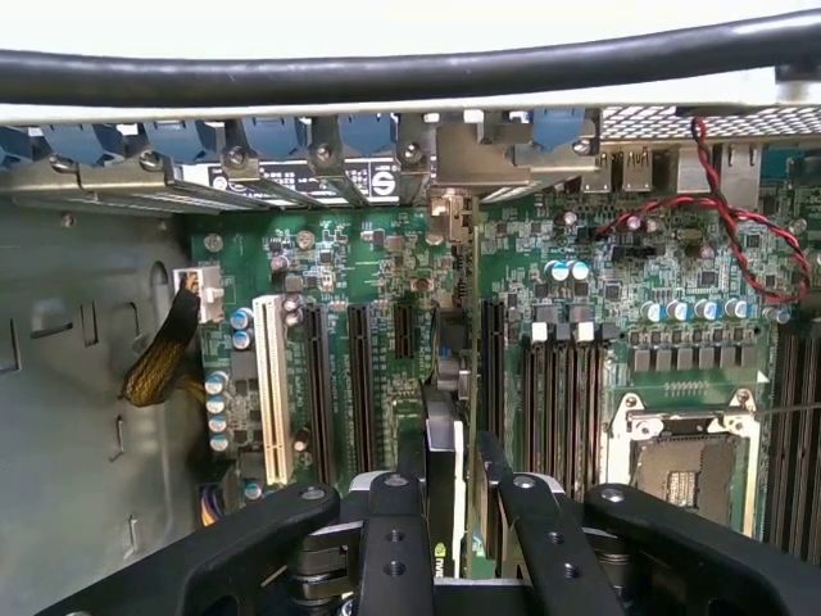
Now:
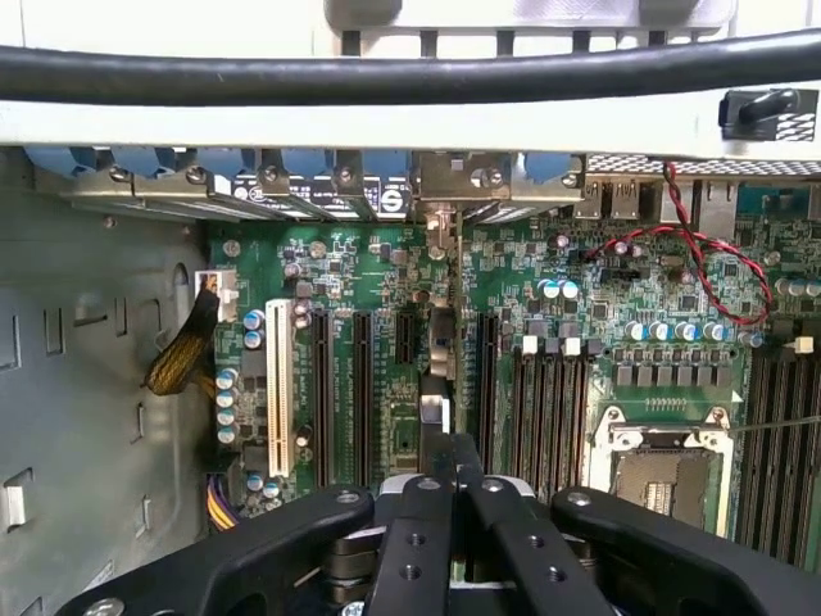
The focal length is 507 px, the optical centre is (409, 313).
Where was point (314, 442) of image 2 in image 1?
[313, 445]
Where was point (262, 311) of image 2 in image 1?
[249, 308]
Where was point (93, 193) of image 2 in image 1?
[33, 186]
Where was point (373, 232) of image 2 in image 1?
[365, 218]
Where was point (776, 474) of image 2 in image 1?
[807, 457]
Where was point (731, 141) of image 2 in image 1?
[788, 83]
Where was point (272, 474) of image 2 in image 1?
[270, 481]
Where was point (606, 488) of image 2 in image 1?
[625, 480]
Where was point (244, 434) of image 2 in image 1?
[238, 440]
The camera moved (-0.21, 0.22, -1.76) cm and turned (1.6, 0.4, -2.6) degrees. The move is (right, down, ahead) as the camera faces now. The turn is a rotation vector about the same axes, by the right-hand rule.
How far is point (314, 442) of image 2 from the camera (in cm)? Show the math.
Same point in image 1: (313, 445)
Lens distortion: small
Corrected for the turn = (313, 445) rotated by (-1.6, -0.4, 2.6) degrees = (302, 456)
Parallax in y = 456 - 442 = 14 px
Pixels from centre = 456 - 313 = 143 px
Depth = (focal length × move down - pixels from centre × move ahead) / parallax = (507 × 0.22 - 143 × (-1.76)) / 14 = (111.54 - (-251.68)) / 14 = 363.22 / 14 = 25.9 cm
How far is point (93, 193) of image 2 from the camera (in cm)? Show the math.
Same point in image 1: (33, 186)
Lens distortion: small
Corrected for the turn = (33, 186) rotated by (-1.6, -0.4, 2.6) degrees = (36, 183)
Parallax in x = 36 - 93 = -57 px
Pixels from centre = 36 - 409 = -373 px
Depth = (focal length × move right - pixels from centre × move ahead) / parallax = (507 × (-0.21) - (-373) × (-1.76)) / (-57) = (-106.47 - 656.48) / (-57) = -762.95 / (-57) = 13.4 cm
